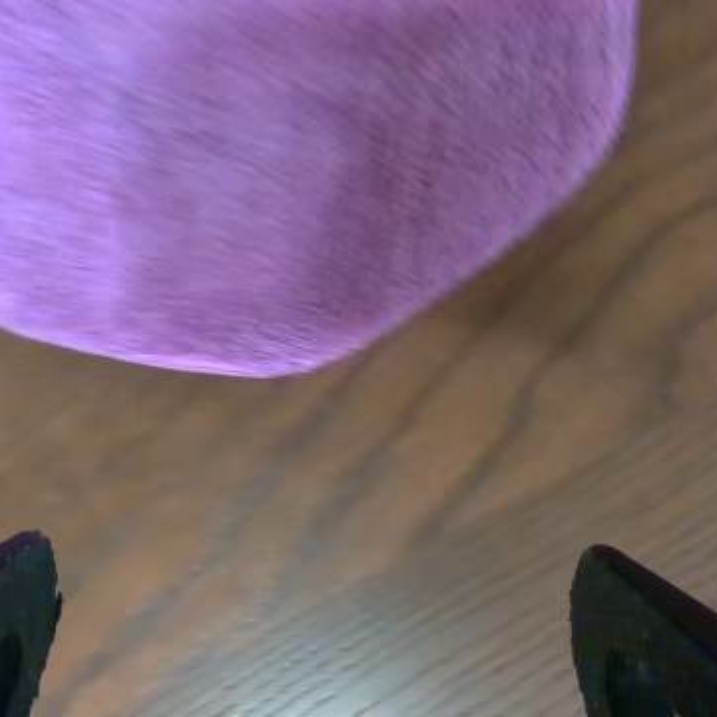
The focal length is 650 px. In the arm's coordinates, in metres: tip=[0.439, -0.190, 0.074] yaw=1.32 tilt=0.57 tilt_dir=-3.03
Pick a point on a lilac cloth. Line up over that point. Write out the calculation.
Lilac cloth: pixel (190, 182)
Where the gripper would land: (379, 512)
Offset right in the picture ~ -0.046 m
Offset up in the picture ~ 0.085 m
Picture right, in the arm's axes = (cos(yaw), sin(yaw)) = (cos(1.32), sin(1.32)) = (0.248, 0.969)
Picture up, in the arm's axes = (-sin(yaw), cos(yaw)) = (-0.969, 0.248)
Move = offset right * picture right + offset up * picture up = -0.046 * (0.248, 0.969) + 0.085 * (-0.969, 0.248) = (-0.094, -0.023) m
Target = tip + move = (0.439, -0.190) + (-0.094, -0.023) = (0.345, -0.213) m
Length of the move = sqrt((-0.094)**2 + (-0.023)**2) = 0.097 m
Lined up before moving (within 0.02 m)? 0.097 >= 0.02, so no
